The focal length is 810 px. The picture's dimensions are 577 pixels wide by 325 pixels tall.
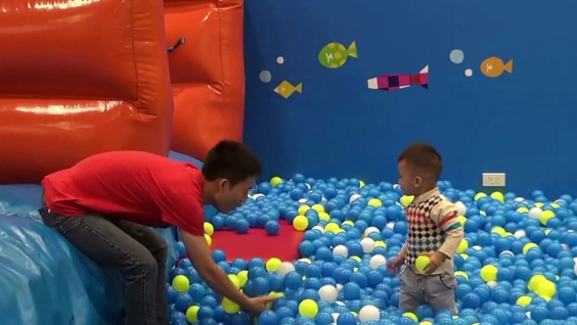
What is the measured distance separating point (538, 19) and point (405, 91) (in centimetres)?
74

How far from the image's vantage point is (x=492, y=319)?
7.61 feet

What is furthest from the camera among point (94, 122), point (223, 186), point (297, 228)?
point (297, 228)

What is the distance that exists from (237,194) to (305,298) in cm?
50

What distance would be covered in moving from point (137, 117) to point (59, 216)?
1.98 feet

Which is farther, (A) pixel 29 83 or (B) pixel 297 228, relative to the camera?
(B) pixel 297 228

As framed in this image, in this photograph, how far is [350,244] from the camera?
314cm

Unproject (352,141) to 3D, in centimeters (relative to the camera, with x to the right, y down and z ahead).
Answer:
(34, -11, 430)

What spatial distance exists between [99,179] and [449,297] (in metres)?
1.13

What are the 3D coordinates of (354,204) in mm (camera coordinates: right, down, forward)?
(301, 194, 3677)

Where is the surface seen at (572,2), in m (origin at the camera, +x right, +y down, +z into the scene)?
(1.36, -0.77, 3.85)

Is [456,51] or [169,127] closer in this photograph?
[169,127]

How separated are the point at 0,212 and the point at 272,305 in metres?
0.93

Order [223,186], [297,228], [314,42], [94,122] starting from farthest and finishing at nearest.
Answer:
[314,42], [297,228], [94,122], [223,186]

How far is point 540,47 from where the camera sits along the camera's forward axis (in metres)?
3.93

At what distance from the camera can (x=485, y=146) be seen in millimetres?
4092

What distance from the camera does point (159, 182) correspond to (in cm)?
234

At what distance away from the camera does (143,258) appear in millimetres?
2358

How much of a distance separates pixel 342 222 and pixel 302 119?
0.92 meters

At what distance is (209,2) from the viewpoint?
4.06m

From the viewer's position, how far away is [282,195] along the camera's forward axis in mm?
4082

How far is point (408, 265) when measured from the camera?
2.57 metres

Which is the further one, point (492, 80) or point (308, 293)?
point (492, 80)
